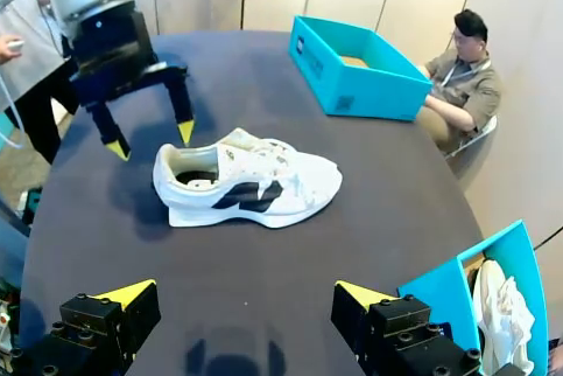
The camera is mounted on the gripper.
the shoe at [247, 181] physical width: 13.1 cm
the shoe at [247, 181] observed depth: 32.0 cm
